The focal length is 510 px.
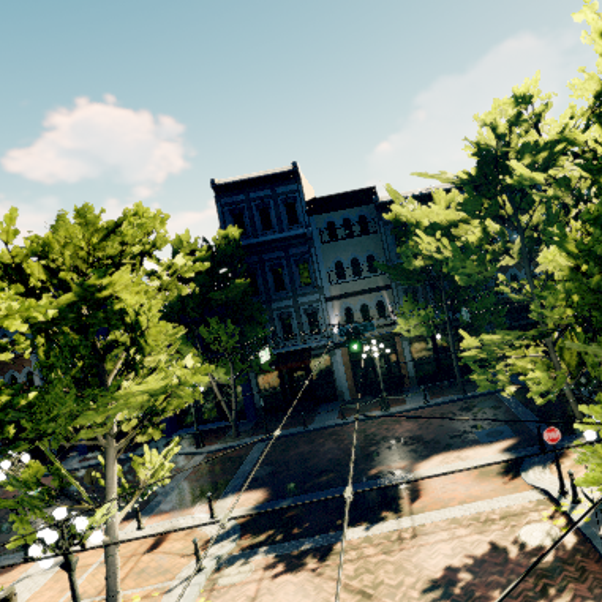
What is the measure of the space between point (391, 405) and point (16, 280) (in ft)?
65.6

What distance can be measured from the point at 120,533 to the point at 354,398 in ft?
48.0

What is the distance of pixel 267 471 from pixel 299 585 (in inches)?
350

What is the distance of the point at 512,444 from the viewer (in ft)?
59.8

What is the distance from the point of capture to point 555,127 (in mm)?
11965

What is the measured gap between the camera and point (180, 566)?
1594cm

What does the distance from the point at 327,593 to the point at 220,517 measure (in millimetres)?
6886

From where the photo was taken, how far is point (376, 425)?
24639 millimetres

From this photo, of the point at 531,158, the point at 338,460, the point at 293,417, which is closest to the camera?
the point at 531,158

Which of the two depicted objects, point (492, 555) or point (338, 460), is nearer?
point (492, 555)

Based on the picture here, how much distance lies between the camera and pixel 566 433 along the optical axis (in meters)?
17.9

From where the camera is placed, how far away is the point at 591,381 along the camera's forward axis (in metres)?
13.3

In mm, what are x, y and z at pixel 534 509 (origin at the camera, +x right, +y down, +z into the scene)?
(6501, 5735, 13607)

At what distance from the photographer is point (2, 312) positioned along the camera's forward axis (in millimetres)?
8507

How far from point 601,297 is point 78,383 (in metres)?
10.8

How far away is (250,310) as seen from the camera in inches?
1141

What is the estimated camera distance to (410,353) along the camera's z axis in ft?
98.0

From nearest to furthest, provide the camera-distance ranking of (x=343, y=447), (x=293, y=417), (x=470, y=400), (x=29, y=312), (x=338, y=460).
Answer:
(x=29, y=312), (x=338, y=460), (x=343, y=447), (x=470, y=400), (x=293, y=417)

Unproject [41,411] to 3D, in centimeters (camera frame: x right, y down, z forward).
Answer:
(-499, 212, 1119)

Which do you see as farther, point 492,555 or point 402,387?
point 402,387

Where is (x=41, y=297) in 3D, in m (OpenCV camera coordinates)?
(-5.35, -0.13, 11.76)

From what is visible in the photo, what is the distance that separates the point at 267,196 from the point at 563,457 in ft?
70.2

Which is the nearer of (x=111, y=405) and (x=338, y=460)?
(x=111, y=405)
